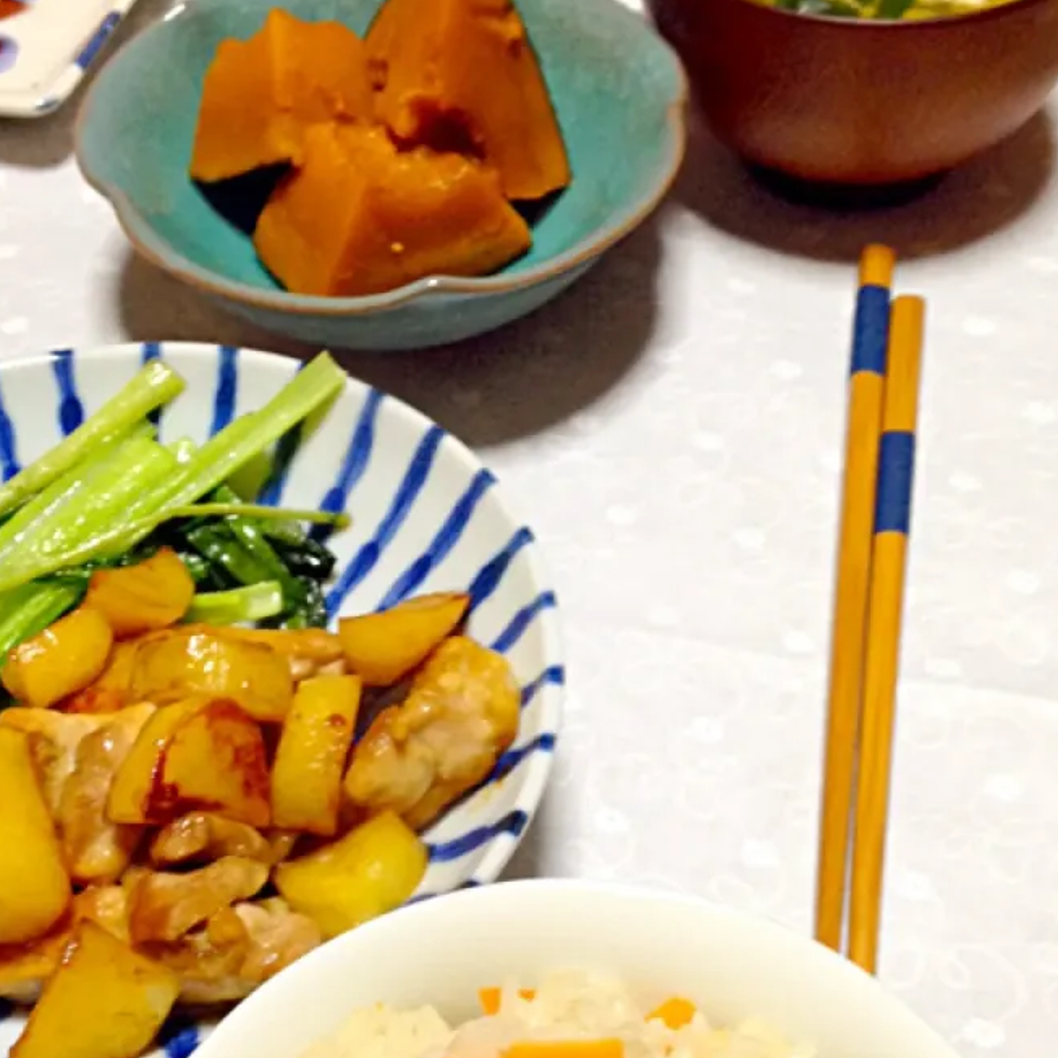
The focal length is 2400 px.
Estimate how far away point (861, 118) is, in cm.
53.6
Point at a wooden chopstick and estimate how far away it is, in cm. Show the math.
Pixel: (851, 588)
Opposite edges: (832, 947), (876, 246)
Size in the image = √((876 − 832)² + (947 − 246)²) = 702 px
True size ≈ 14.3 cm
Distance from the camera = focal length × true size / size in the image = 2400 × 14.3 / 702 = 48.9 cm
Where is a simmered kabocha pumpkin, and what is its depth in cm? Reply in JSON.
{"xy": [465, 67], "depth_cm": 53.4}
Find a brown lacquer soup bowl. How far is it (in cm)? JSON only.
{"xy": [867, 59], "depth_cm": 52.2}
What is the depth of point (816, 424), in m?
0.534
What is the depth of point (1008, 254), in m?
0.568
